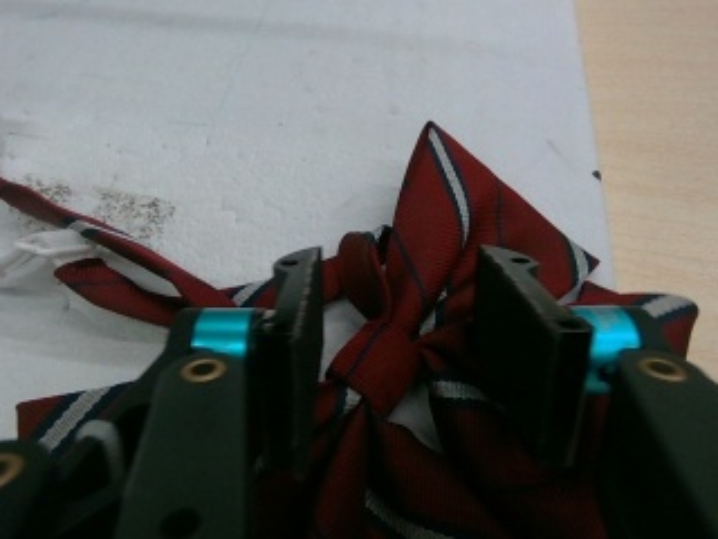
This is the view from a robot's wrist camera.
**Question:** Is the spot at pixel (x=14, y=194) out past 30 centimetres from the camera? Yes or no?
**Answer:** no

**Question:** how far is the spot at pixel (x=14, y=194) from the spot at pixel (x=373, y=448) in real life
(Unit: centimetres) A rough figure will do. Don't use digits.
**Answer:** eleven centimetres

**Question:** Would the spot at pixel (x=173, y=450) be more than 9 centimetres from the camera in this shot? Yes or no?
**Answer:** no

